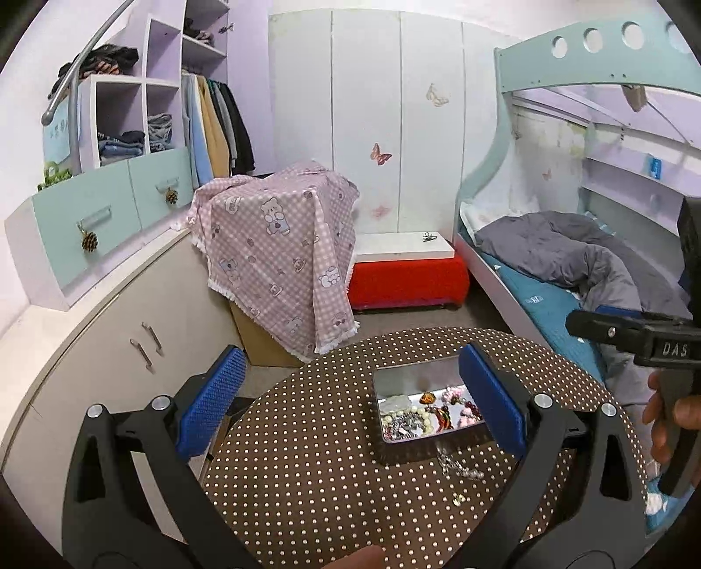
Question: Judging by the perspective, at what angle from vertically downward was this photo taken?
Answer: 58 degrees

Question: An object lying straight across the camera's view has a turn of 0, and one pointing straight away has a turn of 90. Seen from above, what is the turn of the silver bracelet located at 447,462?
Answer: 39 degrees

